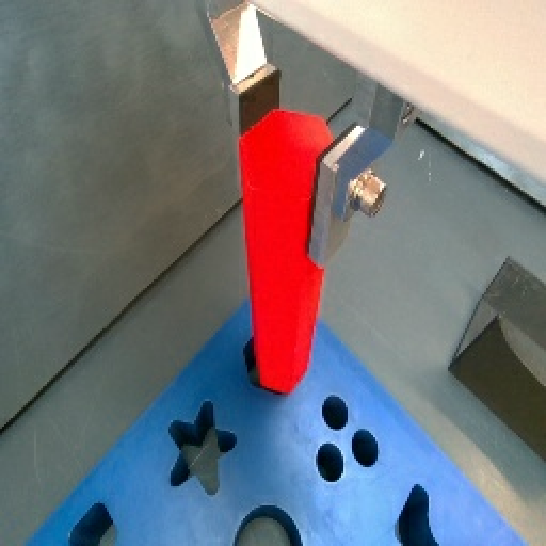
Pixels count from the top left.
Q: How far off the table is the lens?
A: approx. 0.289 m
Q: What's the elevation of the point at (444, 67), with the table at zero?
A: approx. 0.256 m
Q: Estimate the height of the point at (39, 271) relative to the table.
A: approx. 0.057 m
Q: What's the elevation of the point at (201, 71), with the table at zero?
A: approx. 0.091 m
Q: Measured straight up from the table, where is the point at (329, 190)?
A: approx. 0.208 m
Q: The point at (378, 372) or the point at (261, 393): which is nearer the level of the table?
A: the point at (378, 372)
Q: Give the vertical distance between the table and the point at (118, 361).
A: approx. 0.000 m
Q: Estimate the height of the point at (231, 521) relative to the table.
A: approx. 0.050 m
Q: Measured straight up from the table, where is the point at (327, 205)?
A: approx. 0.203 m
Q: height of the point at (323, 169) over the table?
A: approx. 0.212 m
